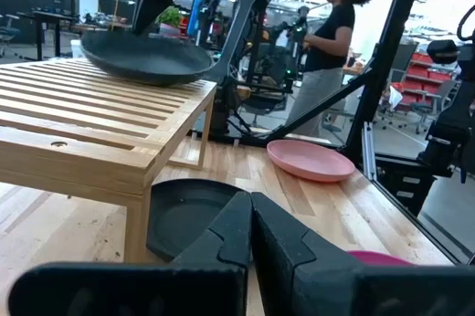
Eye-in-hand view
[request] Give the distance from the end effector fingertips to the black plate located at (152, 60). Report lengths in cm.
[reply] 45.0
